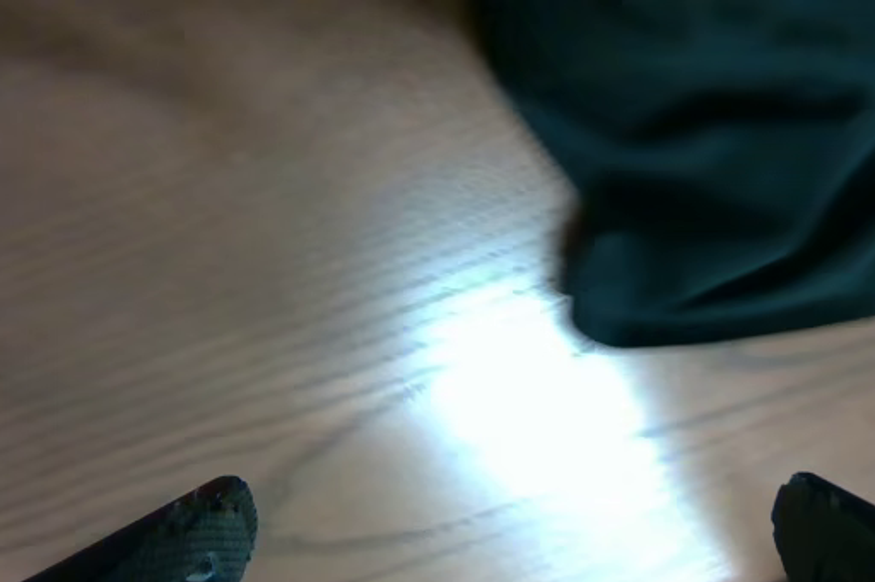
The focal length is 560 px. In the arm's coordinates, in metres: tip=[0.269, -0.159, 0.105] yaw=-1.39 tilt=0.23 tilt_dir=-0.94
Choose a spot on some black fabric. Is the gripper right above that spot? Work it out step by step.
Black fabric: pixel (769, 130)
Where the gripper would land: (447, 291)
Offset right in the image ≈ 0.118 m
Offset up in the image ≈ 0.057 m
Image right, in the arm's axes = (cos(yaw), sin(yaw)) = (cos(-1.39), sin(-1.39)) = (0.180, -0.984)
Image up, in the arm's axes = (-sin(yaw), cos(yaw)) = (0.984, 0.180)
Move = offset right × image right + offset up × image up = 0.118 × (0.180, -0.984) + 0.057 × (0.984, 0.180) = (0.077, -0.106) m
Target = tip + move = (0.269, -0.159) + (0.077, -0.106) = (0.346, -0.265) m
Length of the move = √(0.077² + (-0.106)²) = 0.131 m
Lined up (within 0.02 m)? 0.131 ≥ 0.02, so no
